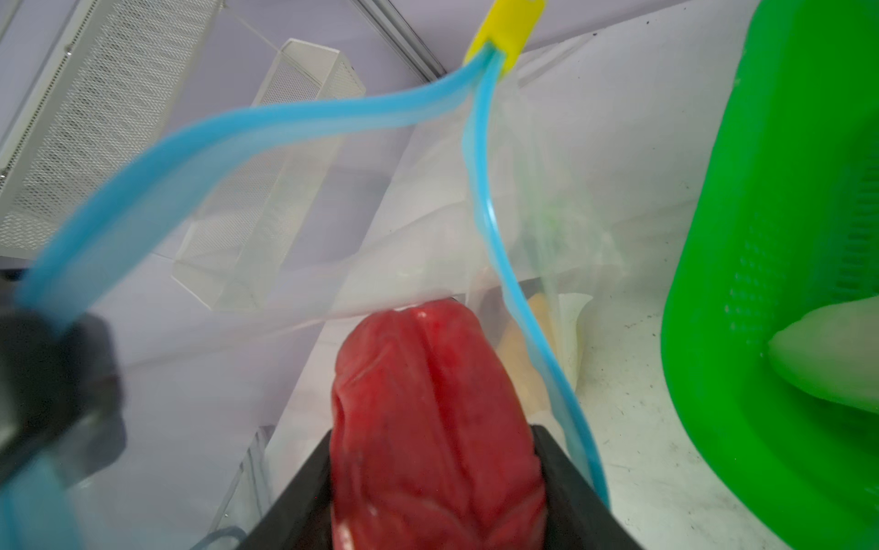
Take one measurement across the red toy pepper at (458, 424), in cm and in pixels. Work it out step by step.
Physical size ~ 4.9 cm
Opposite edges: (334, 424), (527, 424)
Size in the image = 527 - 334 = 193 px
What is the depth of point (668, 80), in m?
0.273
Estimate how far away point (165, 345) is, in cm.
47.2
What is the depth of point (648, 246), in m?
0.239
